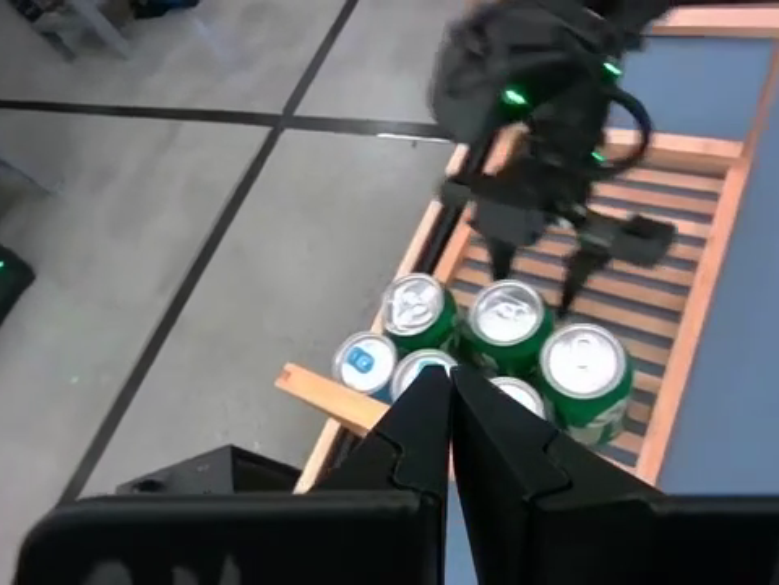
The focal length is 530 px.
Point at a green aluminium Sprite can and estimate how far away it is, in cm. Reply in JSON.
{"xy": [585, 363], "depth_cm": 34.9}
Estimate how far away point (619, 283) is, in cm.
49.5
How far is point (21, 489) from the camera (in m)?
1.73
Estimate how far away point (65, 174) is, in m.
2.59
